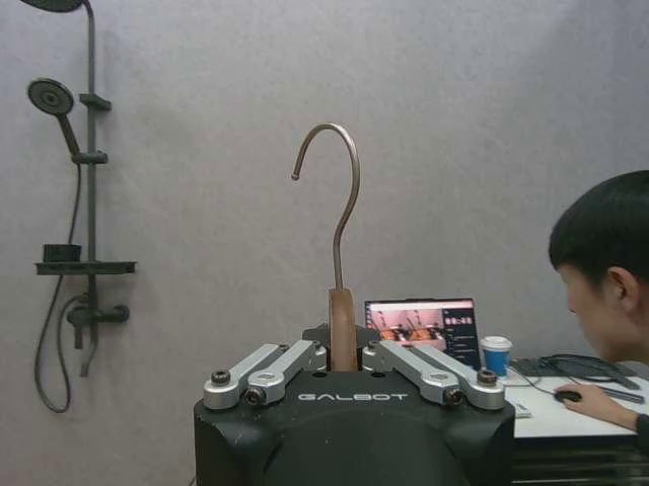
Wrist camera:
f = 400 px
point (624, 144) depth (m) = 1.35
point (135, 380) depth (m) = 1.35
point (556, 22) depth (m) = 1.39
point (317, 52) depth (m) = 1.37
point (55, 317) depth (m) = 1.34
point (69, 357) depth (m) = 1.34
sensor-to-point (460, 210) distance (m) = 1.38
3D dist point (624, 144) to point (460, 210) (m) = 0.59
